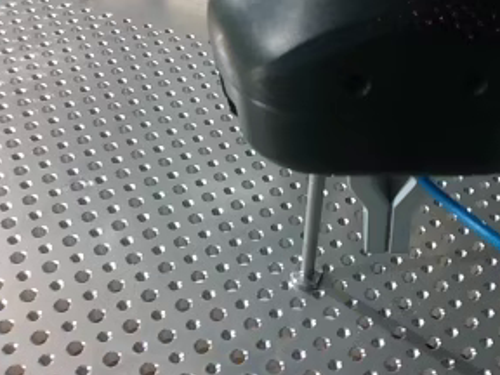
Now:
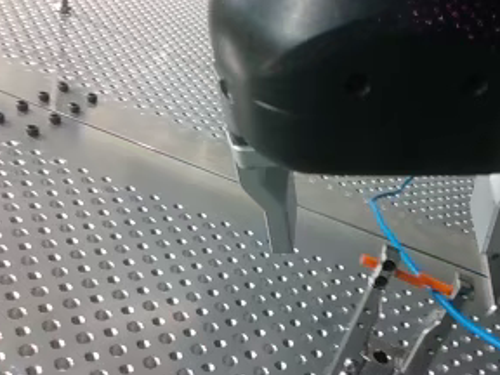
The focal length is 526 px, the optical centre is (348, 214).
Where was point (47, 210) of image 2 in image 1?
[99, 57]
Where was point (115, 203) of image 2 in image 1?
[155, 44]
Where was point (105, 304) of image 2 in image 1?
[152, 127]
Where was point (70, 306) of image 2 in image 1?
[125, 131]
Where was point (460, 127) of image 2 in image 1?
on the gripper
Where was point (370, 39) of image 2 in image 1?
on the gripper
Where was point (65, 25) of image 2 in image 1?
out of view
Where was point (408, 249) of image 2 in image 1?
hidden
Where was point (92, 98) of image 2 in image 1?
out of view
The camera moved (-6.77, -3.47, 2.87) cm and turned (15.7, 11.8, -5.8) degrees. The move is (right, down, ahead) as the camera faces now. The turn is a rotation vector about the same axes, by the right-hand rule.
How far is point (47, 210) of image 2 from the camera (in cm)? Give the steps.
Same point in image 1: (99, 57)
Lens distortion: small
With the camera's turn undone = (99, 57) rotated by (-15.7, -11.8, 5.8) degrees = (-20, 164)
Shift in x = -20 − 47 = -67 px
Pixels from centre = -20 − 348 = -368 px
Depth = (focal length × move right − pixels from centre × move ahead) ÷ shift = (526 × (-6.77) − (-368) × 2.87) ÷ (-67) = (-3561.02 − (-1056.16)) ÷ (-67) = -2504.86 ÷ (-67) = 37.4 cm
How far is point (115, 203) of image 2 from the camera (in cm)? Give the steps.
Same point in image 1: (155, 44)
Lens distortion: small
With the camera's turn undone = (155, 44) rotated by (-15.7, -11.8, 5.8) degrees = (48, 160)
Shift in x = 48 − 115 = -67 px
Pixels from centre = 48 − 348 = -300 px
Depth = (focal length × move right − pixels from centre × move ahead) ÷ shift = (526 × (-6.77) − (-300) × 2.87) ÷ (-67) = (-3561.02 − (-861)) ÷ (-67) = -2700.02 ÷ (-67) = 40.3 cm
